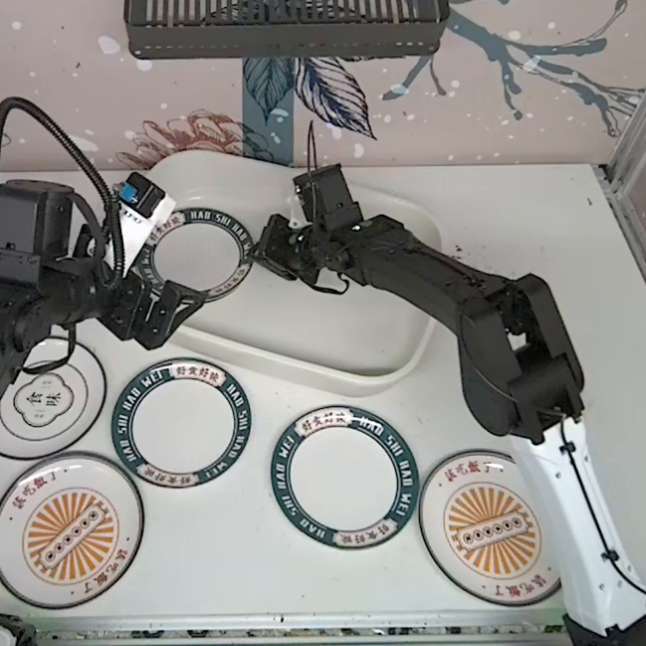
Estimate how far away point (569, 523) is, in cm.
65.1
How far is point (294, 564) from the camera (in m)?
0.834
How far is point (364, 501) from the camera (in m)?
0.874
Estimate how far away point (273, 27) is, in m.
1.063
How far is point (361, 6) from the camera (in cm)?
108.0
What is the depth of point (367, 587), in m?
0.823
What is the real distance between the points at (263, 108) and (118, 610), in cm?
75.0
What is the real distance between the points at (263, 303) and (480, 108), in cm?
49.6
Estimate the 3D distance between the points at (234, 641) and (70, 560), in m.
0.207
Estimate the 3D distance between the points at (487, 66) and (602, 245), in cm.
33.9
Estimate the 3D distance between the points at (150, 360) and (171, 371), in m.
0.039
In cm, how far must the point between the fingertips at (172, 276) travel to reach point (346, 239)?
20.9
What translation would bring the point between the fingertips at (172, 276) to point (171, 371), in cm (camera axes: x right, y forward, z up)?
-2.0, 21.0, -14.1
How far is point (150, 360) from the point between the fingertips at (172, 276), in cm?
26.9
